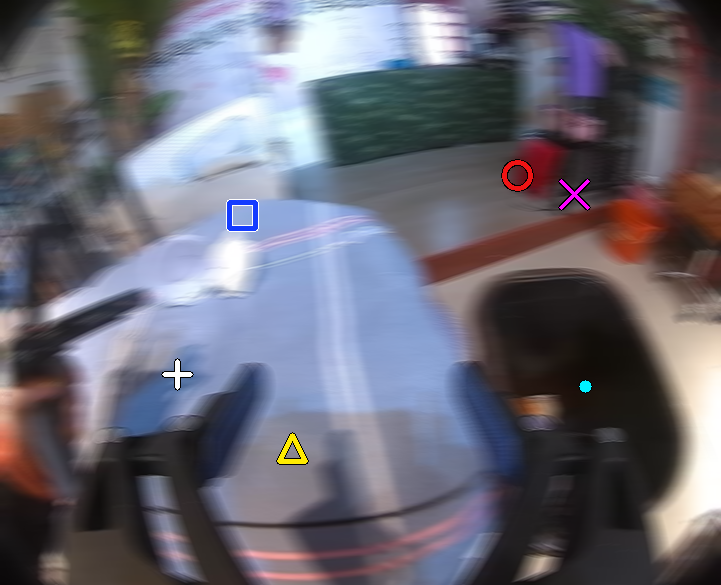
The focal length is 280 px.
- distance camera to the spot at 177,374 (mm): 234
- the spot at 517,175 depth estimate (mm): 1371
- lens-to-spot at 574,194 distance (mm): 1082
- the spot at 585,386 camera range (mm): 293
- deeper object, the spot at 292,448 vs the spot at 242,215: spot at 242,215
